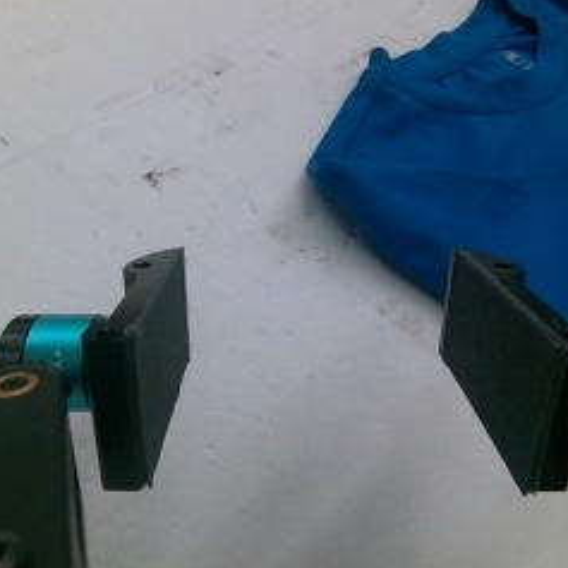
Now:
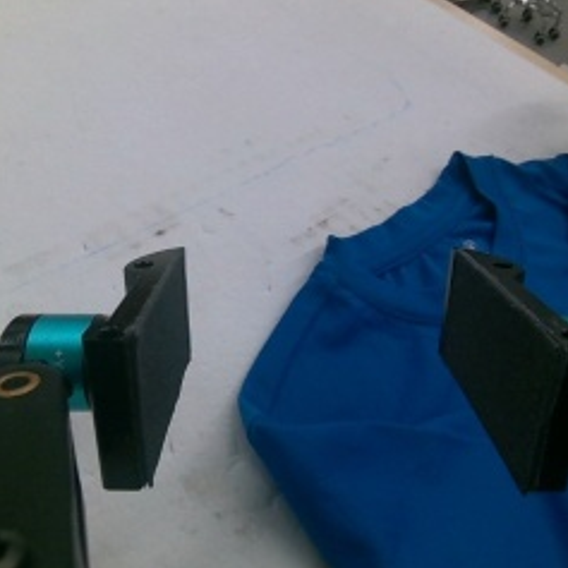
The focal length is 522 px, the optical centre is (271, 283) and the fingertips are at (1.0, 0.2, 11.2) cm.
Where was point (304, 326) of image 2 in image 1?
[357, 119]
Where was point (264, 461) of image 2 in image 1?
[339, 204]
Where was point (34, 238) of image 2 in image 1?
[112, 85]
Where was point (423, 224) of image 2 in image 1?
[462, 44]
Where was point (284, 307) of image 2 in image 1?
[337, 113]
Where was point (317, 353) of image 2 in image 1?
[373, 139]
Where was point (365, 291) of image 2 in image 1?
[411, 88]
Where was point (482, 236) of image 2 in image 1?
[525, 49]
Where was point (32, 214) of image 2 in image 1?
[106, 70]
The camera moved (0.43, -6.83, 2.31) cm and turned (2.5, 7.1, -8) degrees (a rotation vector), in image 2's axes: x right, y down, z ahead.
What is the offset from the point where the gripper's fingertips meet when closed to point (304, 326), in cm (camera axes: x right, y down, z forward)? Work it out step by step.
Same point in image 1: (357, 119)
Lens distortion: small
Corrected for the turn = (357, 119) rotated by (-2.5, -7.1, 8) degrees = (311, 155)
Shift in y = 155 − 326 = -171 px
Pixels from centre = 155 − 283 = -128 px
Depth = (focal length × move down − pixels from centre × move ahead) ÷ shift = (522 × (-6.83) − (-128) × 2.31) ÷ (-171) = (-3565.26 − (-295.68)) ÷ (-171) = -3269.58 ÷ (-171) = 19.1 cm
Right of the camera = (x − centre x) × depth ÷ focal length = (304 − 271) × 19.1 ÷ 522 = 1.2 cm
Down from the camera = (y − centre y) × depth ÷ focal length = (326 − 283) × 19.1 ÷ 522 = 1.6 cm
Offset = (right, down, depth) − fingertips = (1.2, 1.6, 19.1) − (1.0, 0.2, 11.2) = (0.2, 1.4, 7.9) cm
Between the fingers? no
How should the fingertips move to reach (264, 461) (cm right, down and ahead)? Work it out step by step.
Same point in image 1: (339, 204)
Lens distortion: small
Corrected for the turn = (339, 204) rotated by (-2.5, -7.1, 8) degrees = (283, 233)
Shift in y = 233 − 461 = -228 px
Pixels from centre = 233 − 283 = -50 px
Depth = (focal length × move down − pixels from centre × move ahead) ÷ shift = (522 × (-6.83) − (-50) × 2.31) ÷ (-228) = (-3565.26 − (-115.5)) ÷ (-228) = -3449.76 ÷ (-228) = 15.1 cm
Right of the camera = (x − centre x) × depth ÷ focal length = (264 − 271) × 15.1 ÷ 522 = -0.2 cm
Down from the camera = (y − centre y) × depth ÷ focal length = (461 − 283) × 15.1 ÷ 522 = 5.1 cm
Offset = (right, down, depth) − fingertips = (-0.2, 5.1, 15.1) − (1.0, 0.2, 11.2) = (-1.2, 4.9, 3.9) cm
Between the fingers? no
